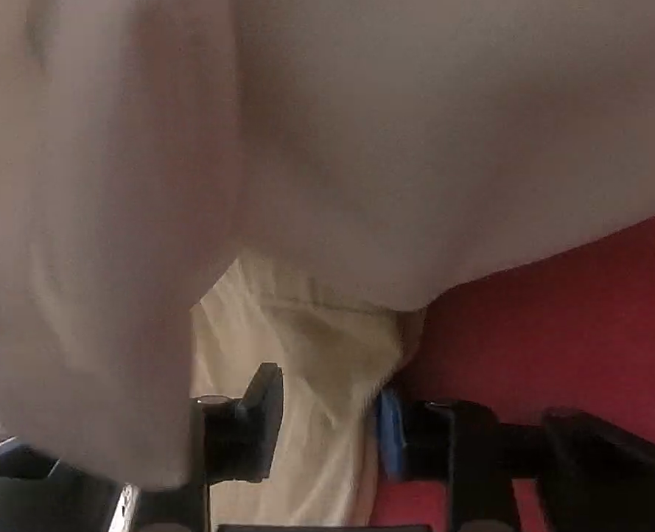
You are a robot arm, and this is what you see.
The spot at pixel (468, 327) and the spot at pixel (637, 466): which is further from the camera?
The spot at pixel (468, 327).
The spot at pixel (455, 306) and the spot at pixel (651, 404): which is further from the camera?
The spot at pixel (455, 306).
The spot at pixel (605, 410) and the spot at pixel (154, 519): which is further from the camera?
The spot at pixel (605, 410).
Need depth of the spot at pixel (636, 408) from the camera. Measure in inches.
About 3.3 in.
